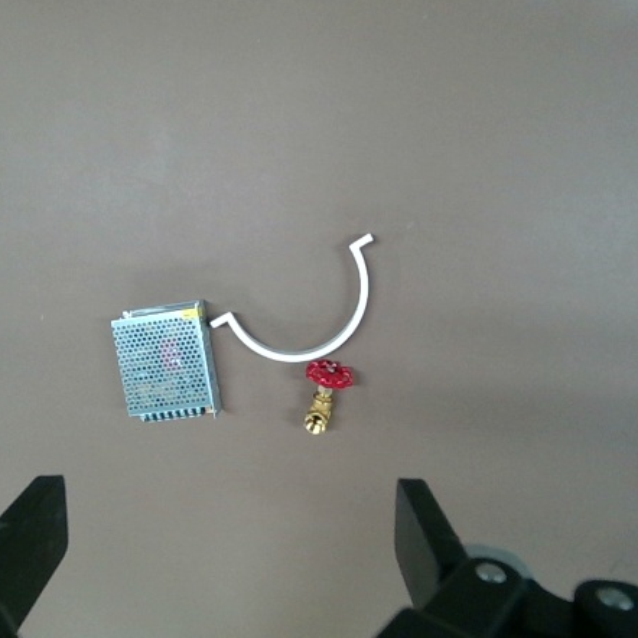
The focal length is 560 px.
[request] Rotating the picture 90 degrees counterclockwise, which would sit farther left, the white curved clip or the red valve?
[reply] the white curved clip
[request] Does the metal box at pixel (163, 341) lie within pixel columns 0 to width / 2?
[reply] yes
